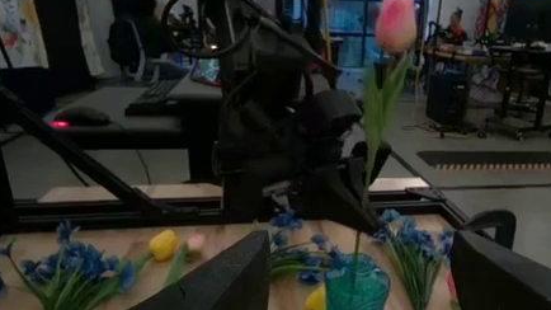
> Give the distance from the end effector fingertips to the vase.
12.5 inches.
